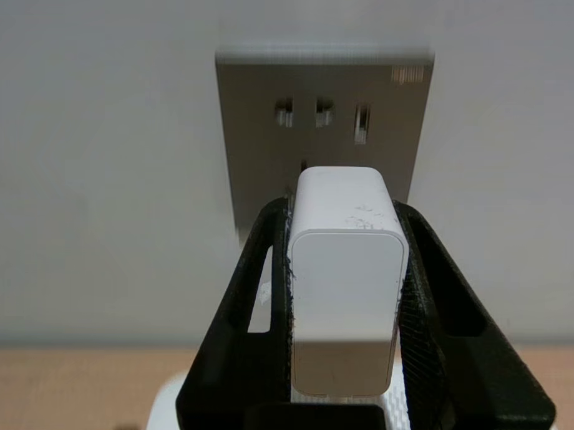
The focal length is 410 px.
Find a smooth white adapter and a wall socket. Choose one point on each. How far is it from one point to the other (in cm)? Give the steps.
Smooth white adapter: pixel (347, 245), depth ≈ 8.4 cm
Wall socket: pixel (322, 108), depth ≈ 15.4 cm
Difference in the image plane ≈ 4.9 cm
Depth difference = 15.4 - 8.4 = 7.0 cm
Distance = sqrt(difference in the image plane^2 + depth difference^2) = sqrt(4.9^2 + 7.0^2) = 8.5 cm
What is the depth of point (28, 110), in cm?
16.0
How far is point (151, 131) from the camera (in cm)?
16.7
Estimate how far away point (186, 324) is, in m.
0.233
